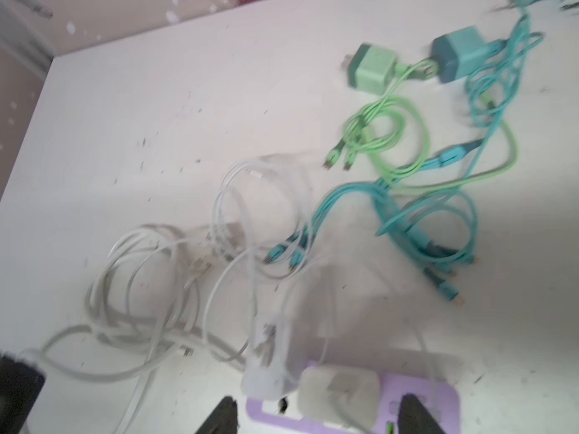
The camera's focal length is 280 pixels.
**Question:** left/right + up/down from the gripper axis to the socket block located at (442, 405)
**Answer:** right: 9.7 centimetres, down: 11.5 centimetres

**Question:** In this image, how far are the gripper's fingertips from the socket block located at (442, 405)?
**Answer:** 17.2 centimetres

